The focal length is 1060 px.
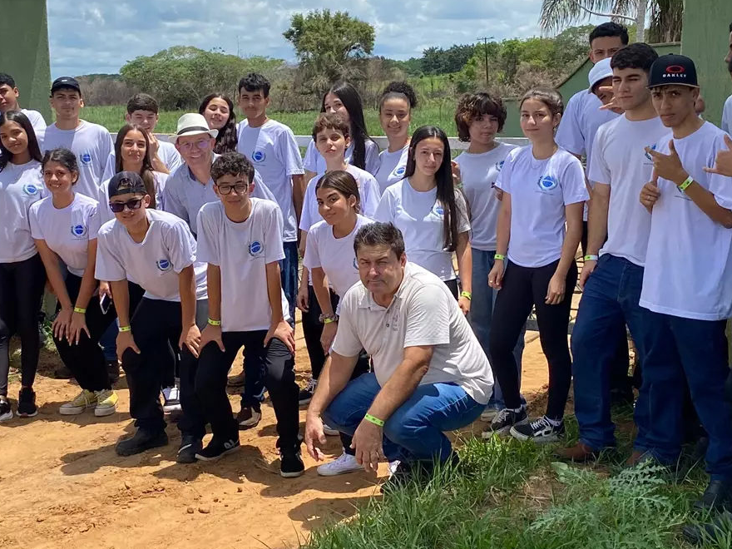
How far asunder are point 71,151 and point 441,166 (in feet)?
7.66

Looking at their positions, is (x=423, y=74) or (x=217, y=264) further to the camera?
(x=423, y=74)

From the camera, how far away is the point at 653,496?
4.00 meters

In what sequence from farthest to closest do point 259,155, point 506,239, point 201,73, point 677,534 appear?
1. point 201,73
2. point 259,155
3. point 506,239
4. point 677,534

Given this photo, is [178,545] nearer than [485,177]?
Yes

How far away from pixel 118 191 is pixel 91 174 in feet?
4.82

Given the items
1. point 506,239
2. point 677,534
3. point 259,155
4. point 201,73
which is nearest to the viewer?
point 677,534

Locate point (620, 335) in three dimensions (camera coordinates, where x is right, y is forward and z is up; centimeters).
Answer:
(114, 478, -27)

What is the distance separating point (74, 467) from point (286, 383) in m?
1.26

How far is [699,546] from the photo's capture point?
3.76 meters

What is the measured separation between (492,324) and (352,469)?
99 centimetres

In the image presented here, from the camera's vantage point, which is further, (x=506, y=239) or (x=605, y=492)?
(x=506, y=239)

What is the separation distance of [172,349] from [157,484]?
2.86 feet

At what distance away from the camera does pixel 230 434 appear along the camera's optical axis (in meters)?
5.43

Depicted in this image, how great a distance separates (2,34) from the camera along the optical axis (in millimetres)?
7926

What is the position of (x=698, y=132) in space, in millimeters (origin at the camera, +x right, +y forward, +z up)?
(1307, 4178, 560)

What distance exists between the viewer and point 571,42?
3602 cm

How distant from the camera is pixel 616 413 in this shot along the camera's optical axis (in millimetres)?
5524

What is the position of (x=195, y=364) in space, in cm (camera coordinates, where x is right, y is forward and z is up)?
(-86, 531, -45)

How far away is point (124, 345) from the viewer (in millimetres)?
5530

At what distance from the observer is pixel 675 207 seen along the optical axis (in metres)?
4.13

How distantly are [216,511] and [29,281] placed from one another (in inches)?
90.7

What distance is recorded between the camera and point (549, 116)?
5091 mm
